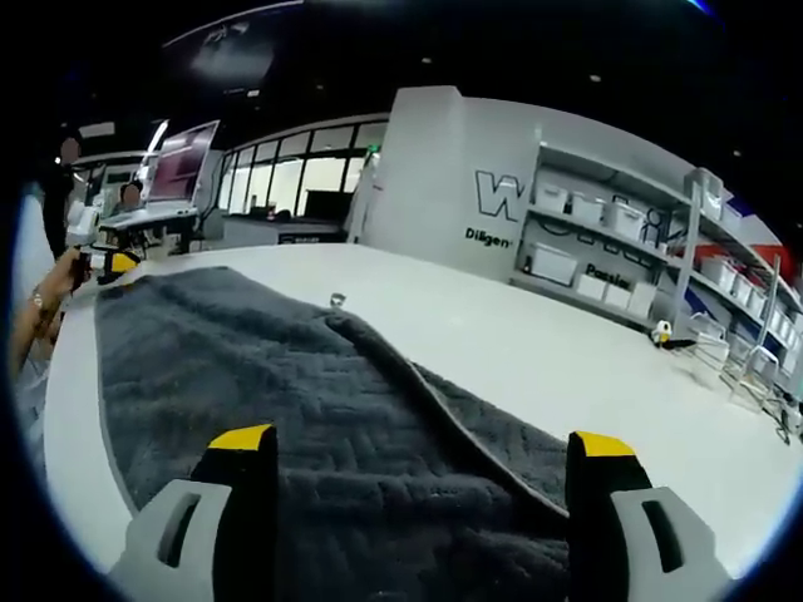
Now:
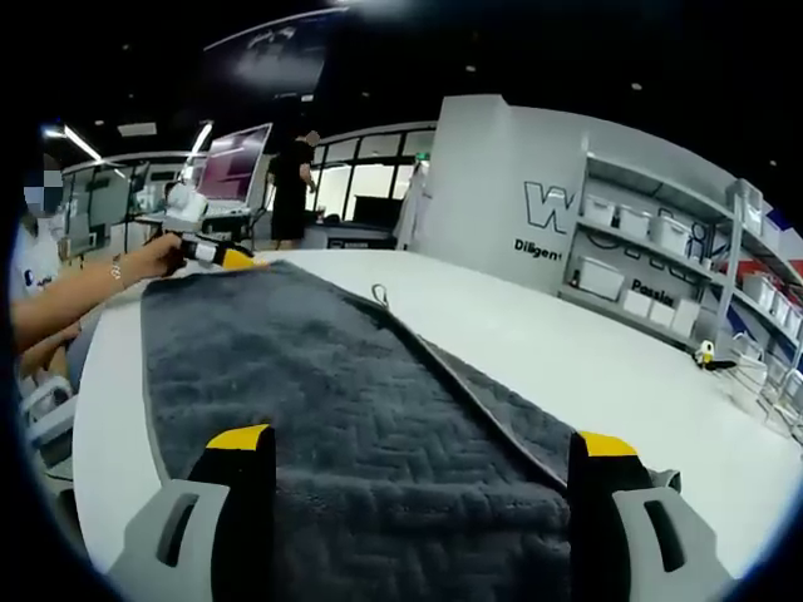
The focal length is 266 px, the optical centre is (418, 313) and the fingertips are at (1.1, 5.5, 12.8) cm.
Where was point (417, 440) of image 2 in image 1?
[352, 432]
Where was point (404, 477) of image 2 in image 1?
[355, 467]
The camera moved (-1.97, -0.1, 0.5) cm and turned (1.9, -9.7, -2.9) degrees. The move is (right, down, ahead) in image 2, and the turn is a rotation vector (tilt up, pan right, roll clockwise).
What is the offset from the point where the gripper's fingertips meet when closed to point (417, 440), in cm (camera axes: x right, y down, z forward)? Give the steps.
In image 1: (352, 432)
Lens distortion: too large to triangulate
Depth by eye ≈ 17.1 cm
Right of the camera ≈ -0.1 cm
Down from the camera ≈ 8.9 cm
Offset = (right, down, depth) - fingertips = (-0.1, 8.9, 17.1) - (1.1, 5.5, 12.8) = (-1.2, 3.4, 4.3) cm
Is that point where the fingertips would close? no
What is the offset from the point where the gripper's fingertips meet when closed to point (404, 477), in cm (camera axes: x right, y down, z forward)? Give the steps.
In image 1: (355, 467)
Lens distortion: too large to triangulate
Depth by eye ≈ 13.8 cm
Right of the camera ≈ -0.8 cm
Down from the camera ≈ 9.9 cm
Offset = (right, down, depth) - fingertips = (-0.8, 9.9, 13.8) - (1.1, 5.5, 12.8) = (-1.9, 4.4, 1.0) cm
Is that point where the fingertips would close? no
